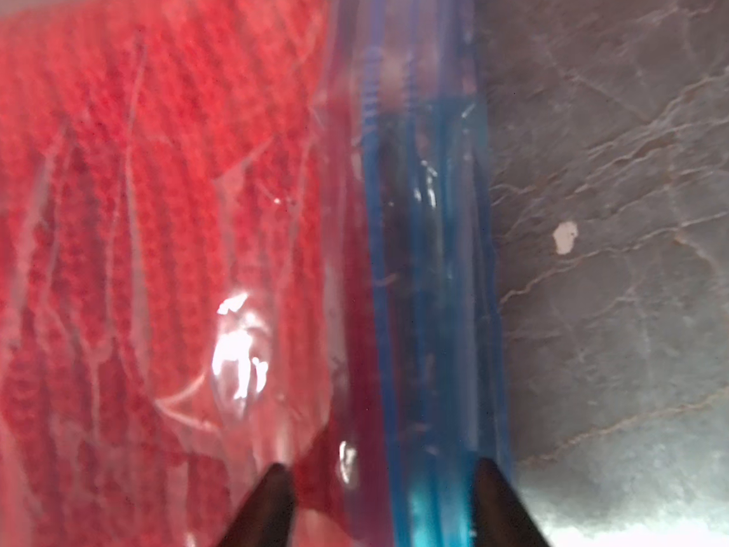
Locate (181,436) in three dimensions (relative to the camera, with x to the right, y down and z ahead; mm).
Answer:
(-46, 38, 114)

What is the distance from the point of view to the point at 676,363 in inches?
3.85

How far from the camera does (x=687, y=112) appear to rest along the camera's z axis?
9.2 cm

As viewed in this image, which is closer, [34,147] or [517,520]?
[517,520]

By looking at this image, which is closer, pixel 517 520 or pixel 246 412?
pixel 517 520

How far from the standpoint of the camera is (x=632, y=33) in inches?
3.73

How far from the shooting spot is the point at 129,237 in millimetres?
104

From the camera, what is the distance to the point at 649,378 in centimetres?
10.0

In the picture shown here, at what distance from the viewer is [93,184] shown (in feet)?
0.340

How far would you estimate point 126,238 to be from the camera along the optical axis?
104mm

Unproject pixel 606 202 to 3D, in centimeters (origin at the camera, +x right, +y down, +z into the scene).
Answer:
(5.9, -1.6, 10.0)

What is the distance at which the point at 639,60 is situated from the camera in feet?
0.311

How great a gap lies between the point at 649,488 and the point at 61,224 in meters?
0.153

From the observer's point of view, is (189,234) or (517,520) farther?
(189,234)

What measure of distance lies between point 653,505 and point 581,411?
2.5cm

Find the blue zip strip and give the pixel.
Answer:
(426, 256)

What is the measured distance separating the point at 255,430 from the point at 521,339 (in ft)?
0.232
